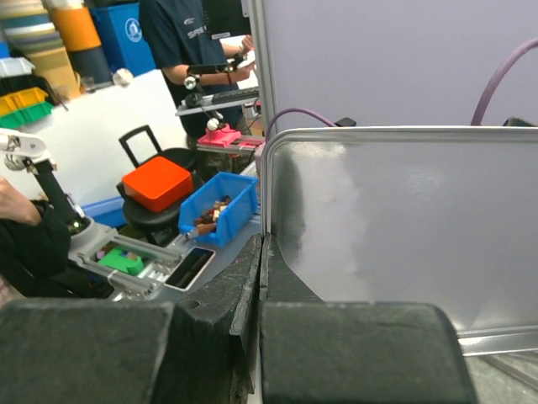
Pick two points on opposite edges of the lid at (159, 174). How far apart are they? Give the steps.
Actual size ≈ 18.1 cm
Opposite edges: (135, 190), (176, 164)
Size in pixels = √((176 - 135)² + (190 - 164)²) = 49 px
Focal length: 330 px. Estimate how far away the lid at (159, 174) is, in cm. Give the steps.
Distance from the camera = focal length × actual size / size in pixels = 330 × 18.1 / 49 = 121.9 cm
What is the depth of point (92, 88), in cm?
225.8
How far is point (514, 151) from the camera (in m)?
0.149
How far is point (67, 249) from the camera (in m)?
0.890
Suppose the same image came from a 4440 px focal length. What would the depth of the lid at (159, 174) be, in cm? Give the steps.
Distance from the camera = focal length × actual size / size in pixels = 4440 × 18.1 / 49 = 1640.1 cm
